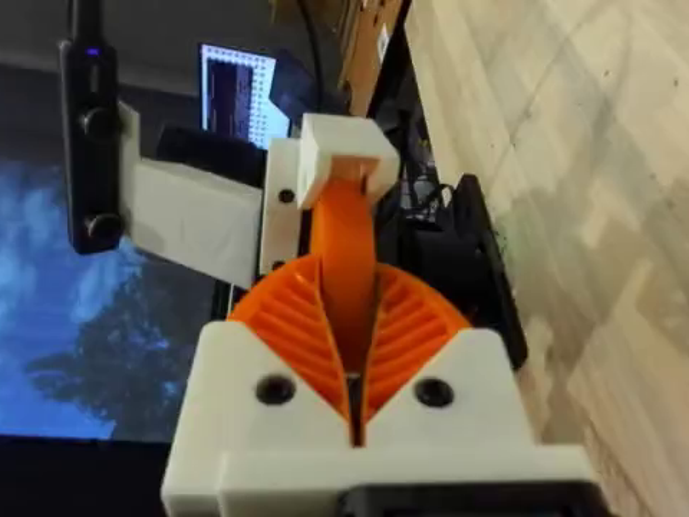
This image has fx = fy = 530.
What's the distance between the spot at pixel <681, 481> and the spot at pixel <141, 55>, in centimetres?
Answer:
Roughly 311.0 cm.
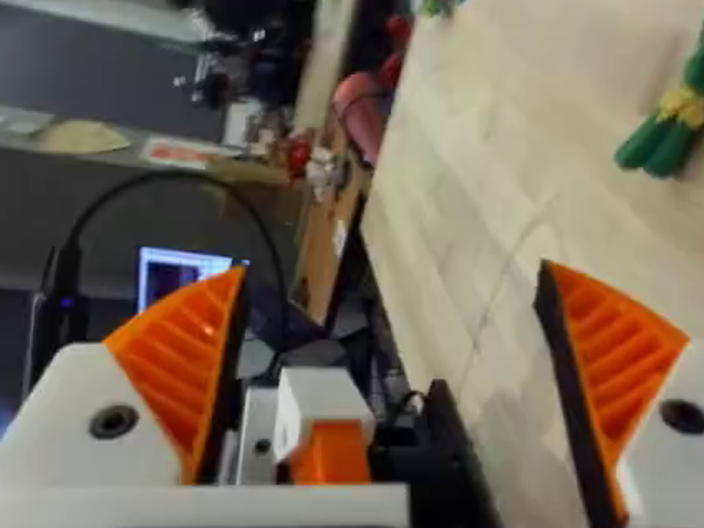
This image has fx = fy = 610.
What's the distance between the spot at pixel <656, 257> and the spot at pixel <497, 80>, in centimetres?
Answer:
Roughly 26.8 cm.
